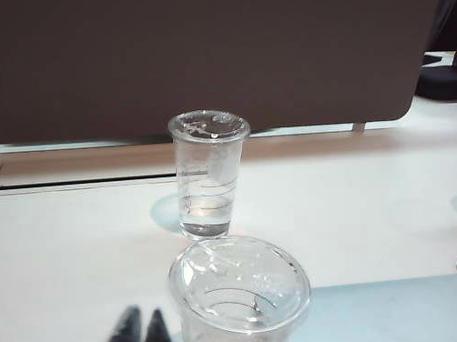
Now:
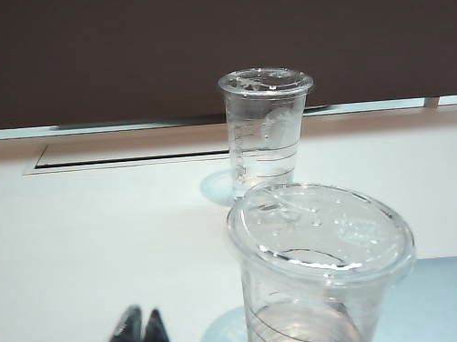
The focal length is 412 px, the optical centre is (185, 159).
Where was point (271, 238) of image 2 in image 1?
[203, 292]
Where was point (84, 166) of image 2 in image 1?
[40, 189]
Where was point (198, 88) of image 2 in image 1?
[150, 112]
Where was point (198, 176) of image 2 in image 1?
[148, 199]
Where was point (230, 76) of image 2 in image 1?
[178, 120]
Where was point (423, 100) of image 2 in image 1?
[352, 125]
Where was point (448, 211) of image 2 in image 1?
[360, 237]
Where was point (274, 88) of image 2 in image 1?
[215, 136]
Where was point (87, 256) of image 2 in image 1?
[45, 285]
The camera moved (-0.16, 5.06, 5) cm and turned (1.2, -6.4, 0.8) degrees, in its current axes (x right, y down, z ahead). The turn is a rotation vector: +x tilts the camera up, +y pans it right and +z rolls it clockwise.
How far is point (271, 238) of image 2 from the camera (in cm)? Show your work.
Same point in image 1: (203, 292)
Lens distortion: small
With the camera's turn undone = (203, 292) rotated by (-1.2, 6.4, -0.8) degrees = (252, 303)
Shift in y = 303 - 238 = 65 px
Pixels from centre = 303 - 159 = 144 px
Depth = (focal length * move down - pixels from centre * move ahead) / shift = (412 * 5.06 - 144 * 5) / 65 = (2084.72 - 720) / 65 = 1364.72 / 65 = 21.0 cm
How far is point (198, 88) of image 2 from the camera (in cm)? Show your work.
Same point in image 1: (150, 112)
Lens distortion: small
With the camera's turn undone = (150, 112) rotated by (-1.2, 6.4, -0.8) degrees = (196, 121)
Shift in y = 121 - 88 = 33 px
Pixels from centre = 121 - 159 = -38 px
Depth = (focal length * move down - pixels from centre * move ahead) / shift = (412 * 5.06 - (-38) * 5) / 33 = (2084.72 - (-190)) / 33 = 2274.72 / 33 = 68.9 cm
